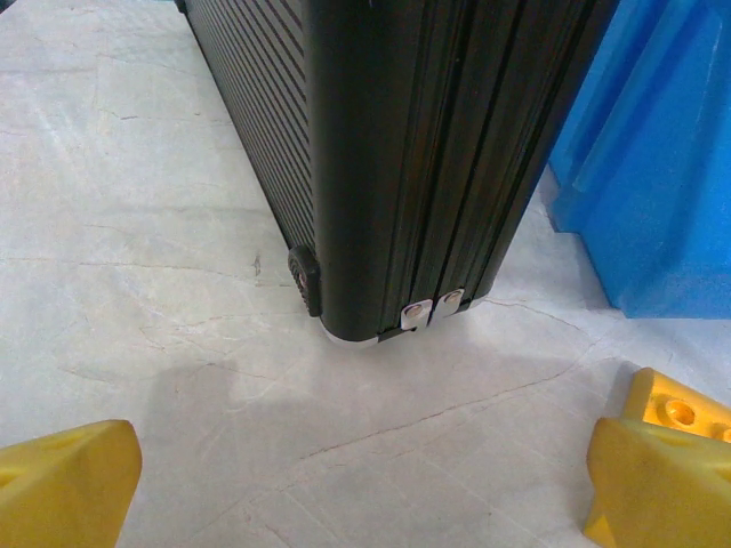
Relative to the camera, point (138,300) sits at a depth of 18 centimeters.
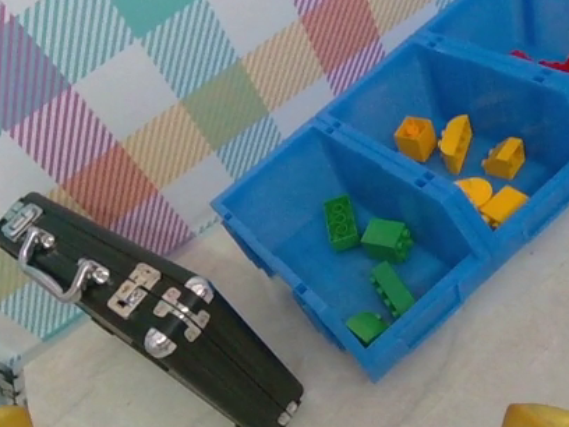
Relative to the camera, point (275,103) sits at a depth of 71 centimeters.
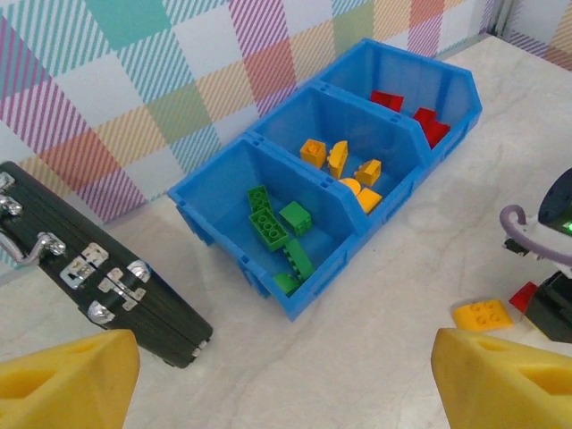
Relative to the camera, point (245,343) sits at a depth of 47 centimeters.
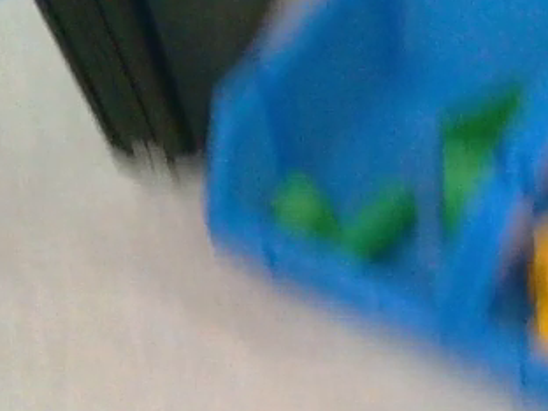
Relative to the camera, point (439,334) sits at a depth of 35 centimeters.
